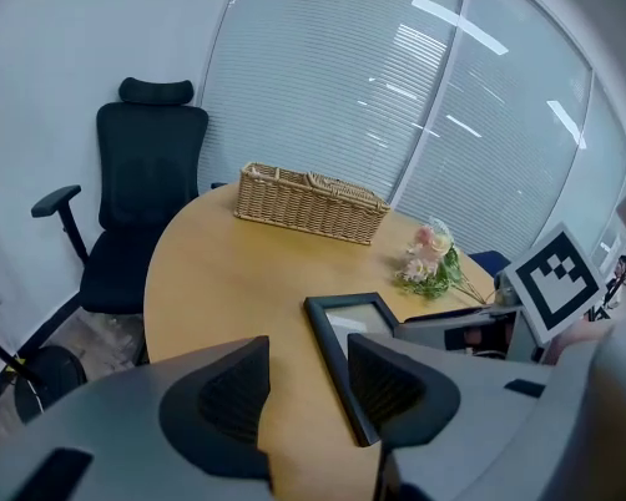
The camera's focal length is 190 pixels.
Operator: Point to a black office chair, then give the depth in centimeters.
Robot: (147, 197), 62cm
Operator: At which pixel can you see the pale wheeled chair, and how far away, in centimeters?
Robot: I don't see any pale wheeled chair in this image.
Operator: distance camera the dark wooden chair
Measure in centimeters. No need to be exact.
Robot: I can't tell, because I don't see any dark wooden chair.
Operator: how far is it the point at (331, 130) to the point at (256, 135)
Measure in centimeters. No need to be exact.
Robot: approx. 34cm
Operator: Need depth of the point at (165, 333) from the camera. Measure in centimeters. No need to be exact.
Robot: approx. 13cm
